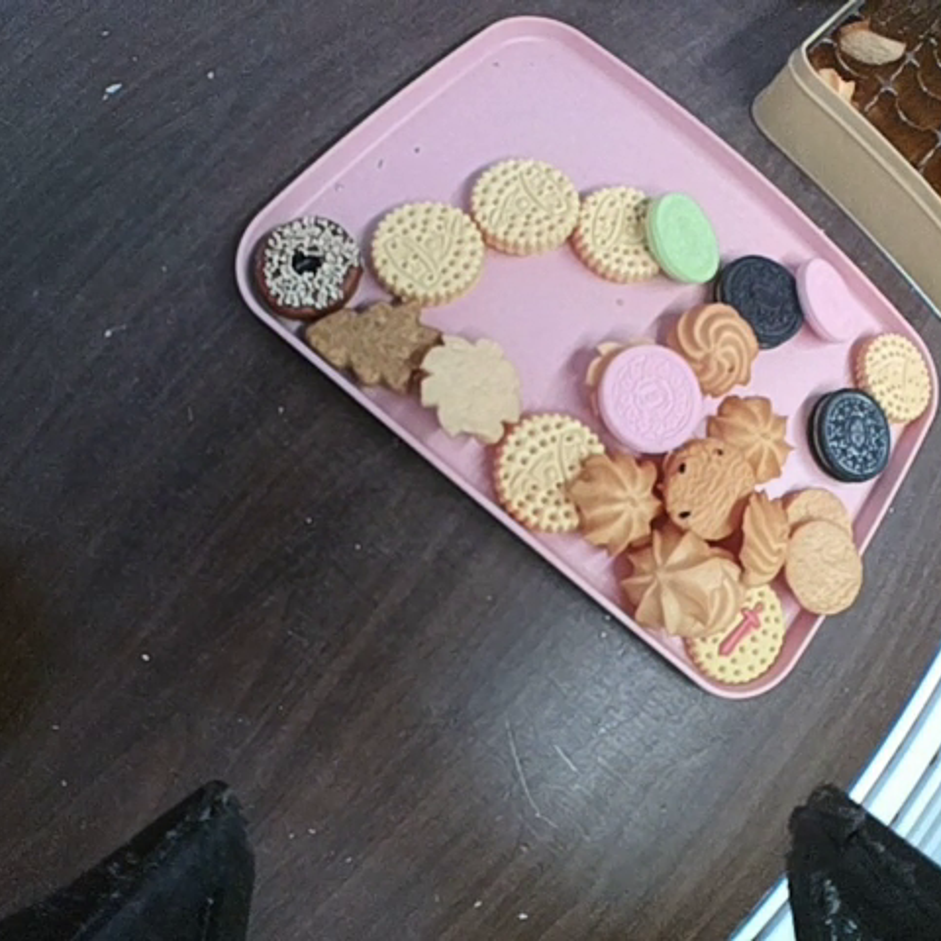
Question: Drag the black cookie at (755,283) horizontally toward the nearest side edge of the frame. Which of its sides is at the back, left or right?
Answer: left

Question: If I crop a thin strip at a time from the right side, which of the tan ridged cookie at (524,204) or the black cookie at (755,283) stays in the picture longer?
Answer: the tan ridged cookie

